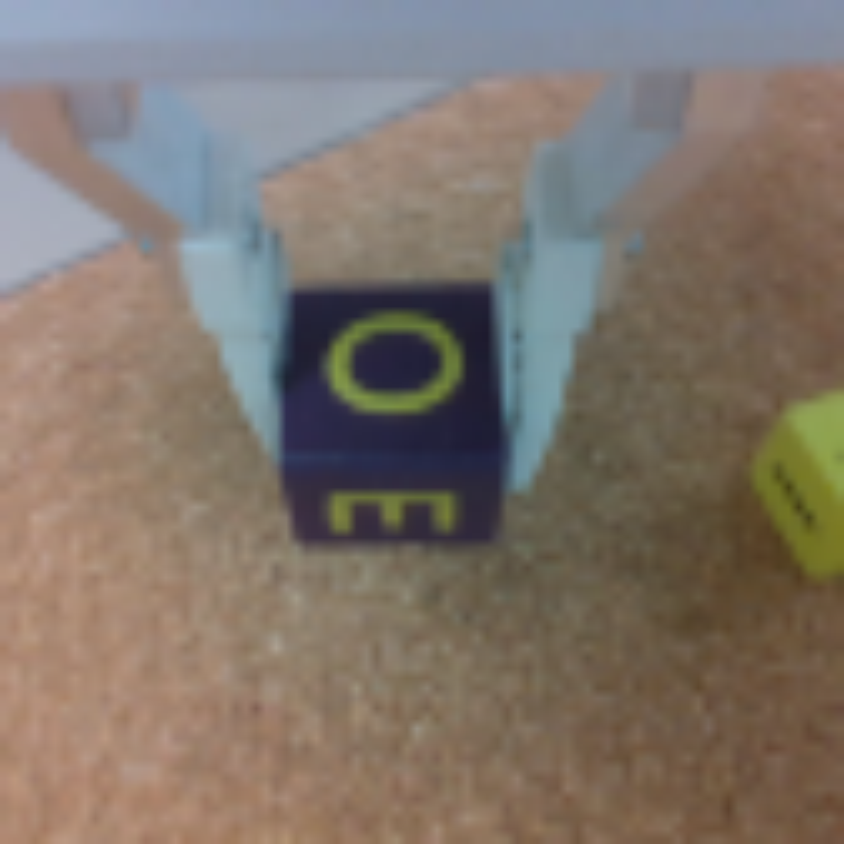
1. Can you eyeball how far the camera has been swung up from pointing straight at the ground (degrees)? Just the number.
28
